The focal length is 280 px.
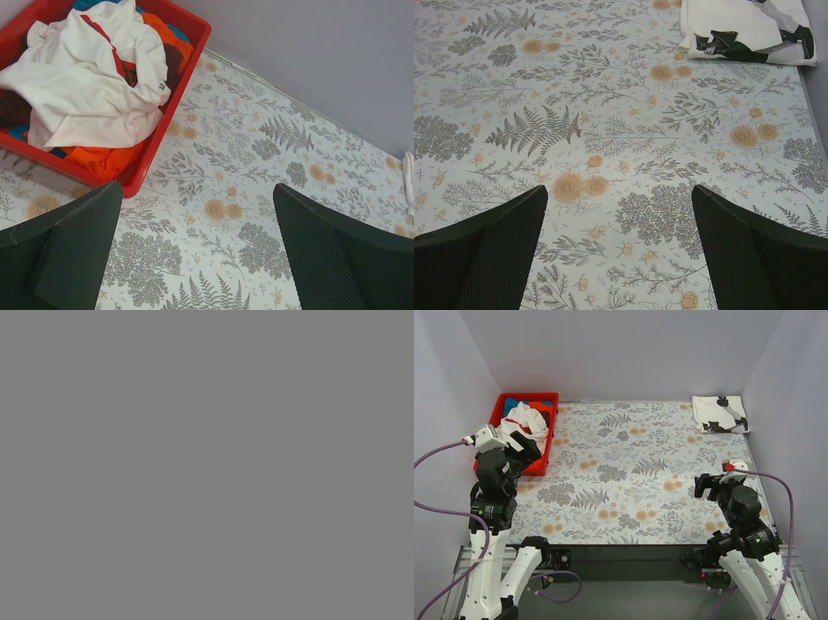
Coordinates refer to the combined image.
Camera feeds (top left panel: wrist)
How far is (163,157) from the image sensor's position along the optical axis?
0.518 meters

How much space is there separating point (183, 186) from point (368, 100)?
53.7cm

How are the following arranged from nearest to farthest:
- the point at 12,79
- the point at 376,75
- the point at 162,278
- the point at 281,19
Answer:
the point at 12,79, the point at 162,278, the point at 281,19, the point at 376,75

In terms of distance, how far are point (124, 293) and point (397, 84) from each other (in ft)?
2.387

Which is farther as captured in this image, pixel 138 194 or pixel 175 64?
pixel 175 64

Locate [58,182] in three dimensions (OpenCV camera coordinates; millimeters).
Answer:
(-230, 43, 426)

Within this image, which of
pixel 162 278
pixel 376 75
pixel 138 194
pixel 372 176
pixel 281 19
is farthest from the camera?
pixel 372 176

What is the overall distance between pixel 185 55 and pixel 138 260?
1.302ft

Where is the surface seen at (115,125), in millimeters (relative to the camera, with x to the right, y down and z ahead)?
(-147, -47, 444)

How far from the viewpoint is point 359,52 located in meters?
0.625

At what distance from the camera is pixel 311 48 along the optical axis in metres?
0.646

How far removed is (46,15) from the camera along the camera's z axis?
1.566ft

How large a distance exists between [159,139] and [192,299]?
256 mm

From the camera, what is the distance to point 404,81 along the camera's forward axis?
65.6cm

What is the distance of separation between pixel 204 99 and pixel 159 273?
36.6cm

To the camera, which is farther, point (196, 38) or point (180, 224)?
point (196, 38)

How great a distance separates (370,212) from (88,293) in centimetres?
72.3

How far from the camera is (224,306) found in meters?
0.450

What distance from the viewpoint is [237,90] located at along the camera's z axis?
0.672 metres

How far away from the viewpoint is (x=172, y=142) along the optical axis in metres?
0.541

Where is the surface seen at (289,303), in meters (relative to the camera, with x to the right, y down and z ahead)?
(0.146, 0.262, 0.497)

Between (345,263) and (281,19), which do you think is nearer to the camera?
(345,263)

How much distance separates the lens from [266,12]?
60.4 centimetres
